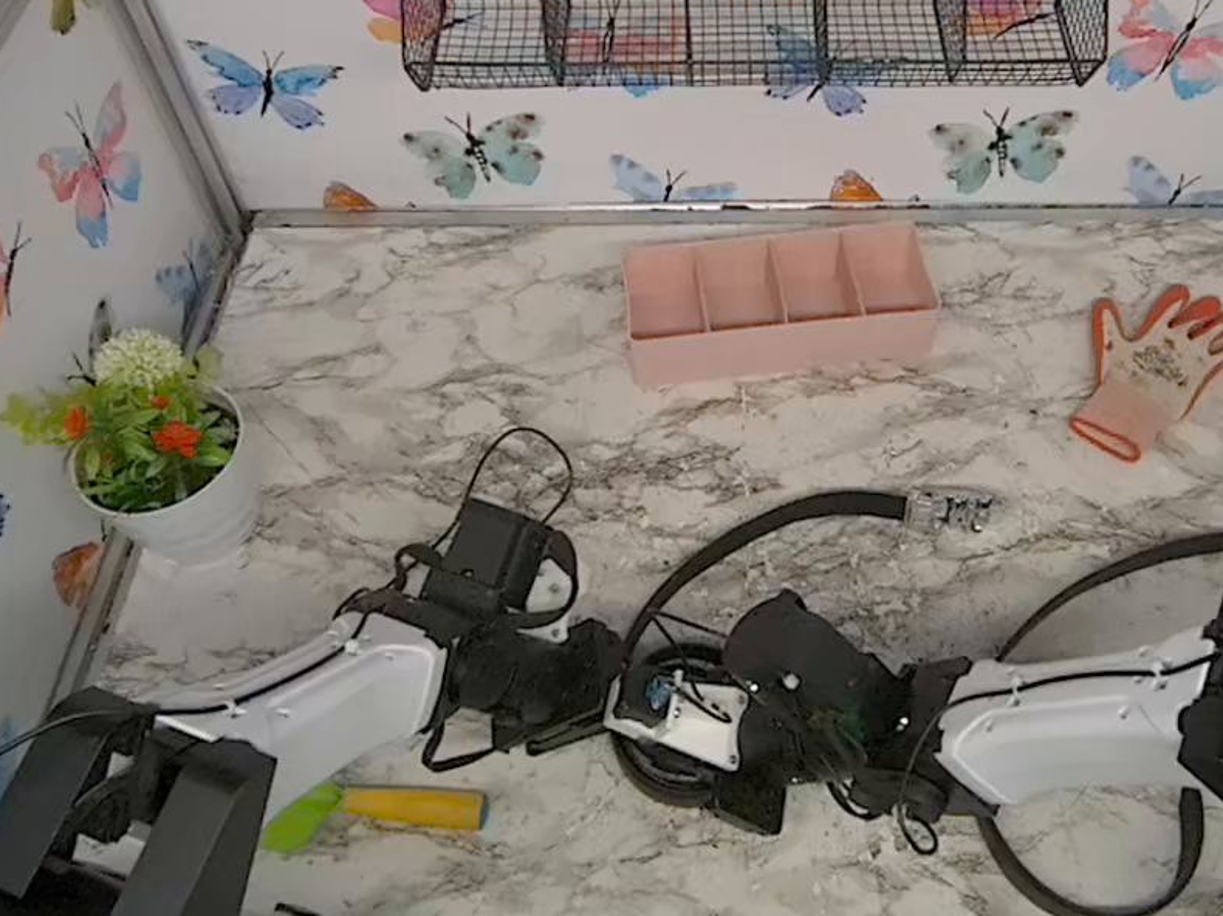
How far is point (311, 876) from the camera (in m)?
0.828
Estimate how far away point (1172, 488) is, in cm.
102.7
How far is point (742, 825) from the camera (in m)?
0.771
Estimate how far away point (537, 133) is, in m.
1.213
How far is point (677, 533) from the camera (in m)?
0.998
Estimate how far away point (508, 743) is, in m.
0.811
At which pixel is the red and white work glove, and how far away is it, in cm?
(1146, 378), 108.9 cm
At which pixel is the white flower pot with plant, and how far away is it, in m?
(150, 427), 0.871 m
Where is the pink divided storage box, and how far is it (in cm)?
(796, 297), 116.5 cm
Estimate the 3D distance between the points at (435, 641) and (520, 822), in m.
0.284
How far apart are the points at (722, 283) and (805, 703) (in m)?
0.550
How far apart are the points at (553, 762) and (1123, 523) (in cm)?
51.2
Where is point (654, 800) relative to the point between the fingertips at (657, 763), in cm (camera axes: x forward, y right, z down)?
0.0, -0.2, 2.7
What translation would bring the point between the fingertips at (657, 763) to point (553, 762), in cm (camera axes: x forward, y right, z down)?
1.9, -7.8, 0.6
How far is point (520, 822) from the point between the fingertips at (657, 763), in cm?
10.8
